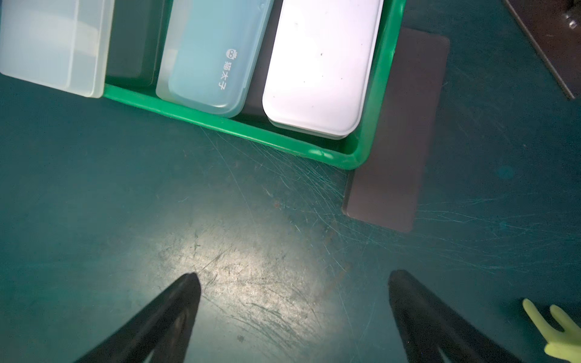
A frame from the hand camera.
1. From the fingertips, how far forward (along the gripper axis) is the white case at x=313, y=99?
That'd be 13 cm.
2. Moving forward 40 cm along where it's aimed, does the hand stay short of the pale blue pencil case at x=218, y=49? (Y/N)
N
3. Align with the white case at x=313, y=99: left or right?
Right!
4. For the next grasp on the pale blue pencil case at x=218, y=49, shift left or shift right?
The answer is left.
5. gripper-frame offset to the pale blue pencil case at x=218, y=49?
Move the gripper 7 cm left, 10 cm up and 16 cm forward.
